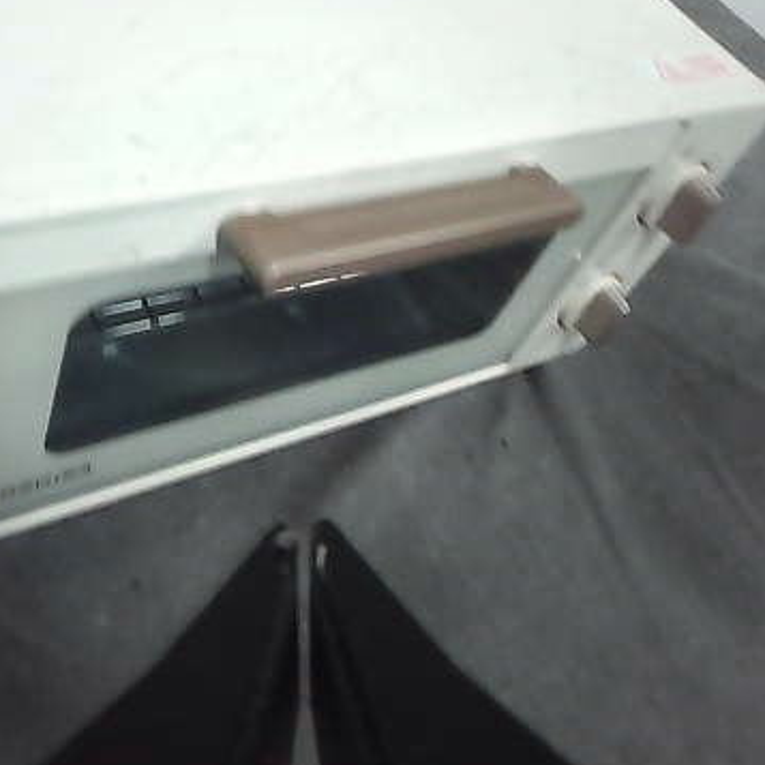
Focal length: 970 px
- sideways alignment to the oven located at x=247, y=82: 2.0 centimeters to the left
- TCP to the oven located at x=247, y=82 along tool axis: 21.2 centimeters
- Camera frame vertical offset sign from the gripper's centerline for the oven located at x=247, y=82: up
